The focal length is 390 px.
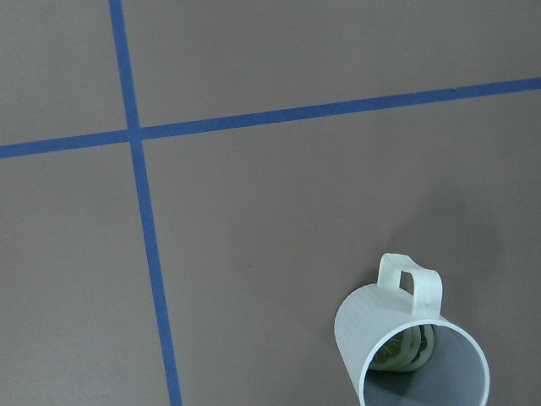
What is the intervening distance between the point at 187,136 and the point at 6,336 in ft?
0.733

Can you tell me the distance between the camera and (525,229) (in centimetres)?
33.6

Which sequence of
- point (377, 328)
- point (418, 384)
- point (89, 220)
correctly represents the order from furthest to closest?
point (89, 220), point (418, 384), point (377, 328)

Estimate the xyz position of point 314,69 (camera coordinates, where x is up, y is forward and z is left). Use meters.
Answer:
(0.110, 0.320, -0.036)

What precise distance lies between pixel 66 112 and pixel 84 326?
0.176 m

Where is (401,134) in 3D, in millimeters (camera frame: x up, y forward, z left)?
(58, 326, -108)

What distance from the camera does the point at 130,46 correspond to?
0.313 metres

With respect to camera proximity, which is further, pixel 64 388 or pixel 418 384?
pixel 64 388

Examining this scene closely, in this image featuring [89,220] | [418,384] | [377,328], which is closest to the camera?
[377,328]

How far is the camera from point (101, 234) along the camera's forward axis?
1.056 feet

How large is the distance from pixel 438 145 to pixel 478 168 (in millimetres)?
40

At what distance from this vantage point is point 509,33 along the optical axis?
1.065 feet

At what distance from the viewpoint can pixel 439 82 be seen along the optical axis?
1.065 ft

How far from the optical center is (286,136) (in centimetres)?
32.3

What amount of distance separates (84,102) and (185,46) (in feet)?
0.302

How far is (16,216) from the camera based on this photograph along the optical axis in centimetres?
31.8

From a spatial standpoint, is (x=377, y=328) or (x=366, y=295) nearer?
(x=377, y=328)

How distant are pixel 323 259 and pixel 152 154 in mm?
165

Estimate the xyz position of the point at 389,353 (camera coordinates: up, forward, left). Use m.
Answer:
(-0.116, 0.309, -0.093)

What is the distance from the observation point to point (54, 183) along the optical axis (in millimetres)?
318

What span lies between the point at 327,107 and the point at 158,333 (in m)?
0.234

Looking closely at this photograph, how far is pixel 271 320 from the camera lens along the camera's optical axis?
33.3 centimetres

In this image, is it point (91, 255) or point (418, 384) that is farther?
point (91, 255)
